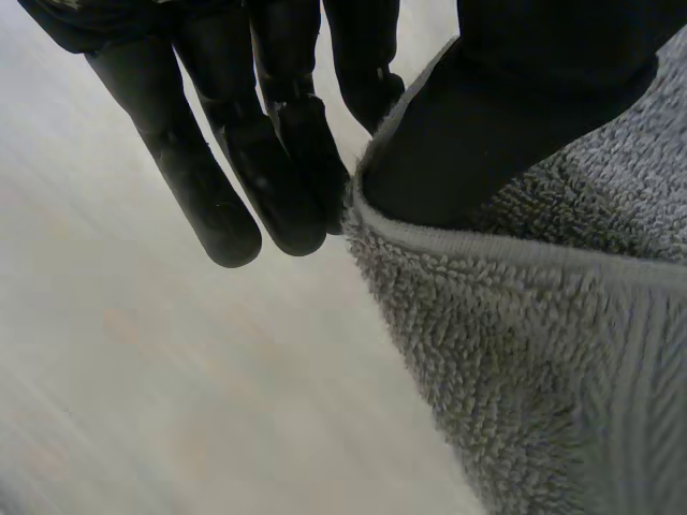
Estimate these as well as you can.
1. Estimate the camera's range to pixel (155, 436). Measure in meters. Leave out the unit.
0.487
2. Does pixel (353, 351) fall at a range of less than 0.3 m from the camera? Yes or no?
no
